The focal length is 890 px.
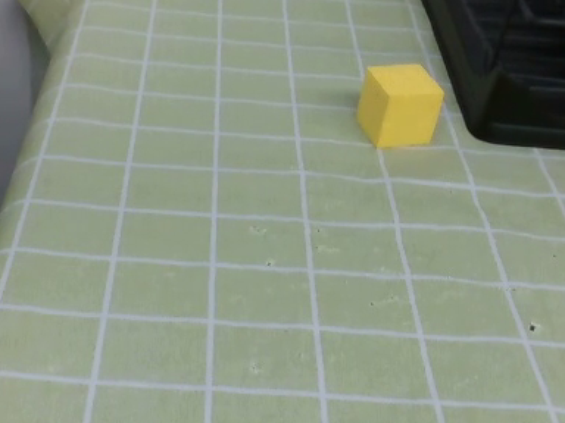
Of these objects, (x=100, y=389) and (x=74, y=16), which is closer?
(x=100, y=389)

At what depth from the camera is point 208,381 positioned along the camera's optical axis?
1.251 feet

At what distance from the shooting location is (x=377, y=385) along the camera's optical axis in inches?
15.32

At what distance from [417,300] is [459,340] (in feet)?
0.101

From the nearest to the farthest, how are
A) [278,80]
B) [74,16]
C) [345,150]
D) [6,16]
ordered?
[345,150], [278,80], [74,16], [6,16]

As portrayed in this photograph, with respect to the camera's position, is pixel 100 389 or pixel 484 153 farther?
pixel 484 153

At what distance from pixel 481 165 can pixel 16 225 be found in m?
0.276

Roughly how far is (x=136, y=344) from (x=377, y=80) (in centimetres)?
24.4

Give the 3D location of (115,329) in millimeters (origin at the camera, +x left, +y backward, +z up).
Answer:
(77, -402, -54)

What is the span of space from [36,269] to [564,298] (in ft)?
0.861

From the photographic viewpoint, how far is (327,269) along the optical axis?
452 mm

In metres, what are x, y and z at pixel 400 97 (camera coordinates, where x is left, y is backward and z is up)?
(-0.070, -0.538, 0.067)

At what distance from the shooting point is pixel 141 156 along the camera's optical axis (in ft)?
1.719

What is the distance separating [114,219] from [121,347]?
98 millimetres

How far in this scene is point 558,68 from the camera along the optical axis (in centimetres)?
60.4

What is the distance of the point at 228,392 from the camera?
0.377m

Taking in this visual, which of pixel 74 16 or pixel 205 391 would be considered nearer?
pixel 205 391

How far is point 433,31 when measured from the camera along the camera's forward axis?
710 millimetres

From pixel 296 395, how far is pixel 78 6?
426 millimetres

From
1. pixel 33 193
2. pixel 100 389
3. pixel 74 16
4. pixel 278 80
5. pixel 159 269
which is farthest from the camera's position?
pixel 74 16

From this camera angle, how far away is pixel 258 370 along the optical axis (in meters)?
0.389

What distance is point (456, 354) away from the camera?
0.411 meters

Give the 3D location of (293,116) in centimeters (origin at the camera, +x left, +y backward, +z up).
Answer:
(-0.7, -58.0, 6.1)
